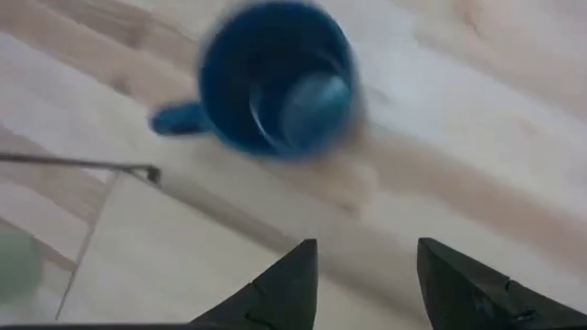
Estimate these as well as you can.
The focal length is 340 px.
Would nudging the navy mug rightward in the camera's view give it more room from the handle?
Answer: Yes
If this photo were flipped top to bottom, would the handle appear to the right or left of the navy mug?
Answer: Left
